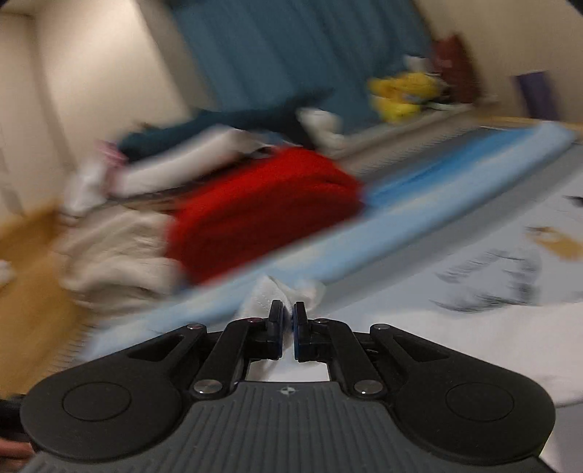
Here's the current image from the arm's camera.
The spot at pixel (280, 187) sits sixty-nine centimetres from the camera.
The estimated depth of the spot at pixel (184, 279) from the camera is eighty-two centimetres.
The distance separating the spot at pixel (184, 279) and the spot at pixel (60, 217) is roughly sixty-eight centimetres.
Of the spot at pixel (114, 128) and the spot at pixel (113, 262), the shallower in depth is the spot at pixel (113, 262).
